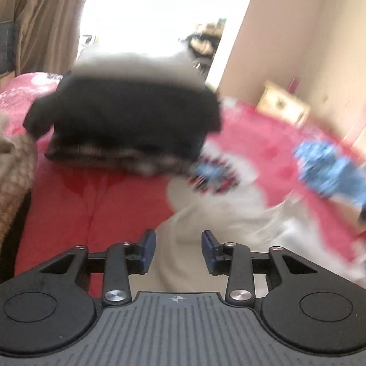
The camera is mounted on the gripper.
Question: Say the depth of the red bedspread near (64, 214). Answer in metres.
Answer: 0.235m.

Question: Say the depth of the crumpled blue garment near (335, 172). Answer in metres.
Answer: 0.504m.

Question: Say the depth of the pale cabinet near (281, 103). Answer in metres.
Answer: 1.332m.

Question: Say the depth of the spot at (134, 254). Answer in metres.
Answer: 0.096m.

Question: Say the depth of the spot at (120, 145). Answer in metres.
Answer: 0.293m.

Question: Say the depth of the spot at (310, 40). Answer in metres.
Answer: 1.331m.

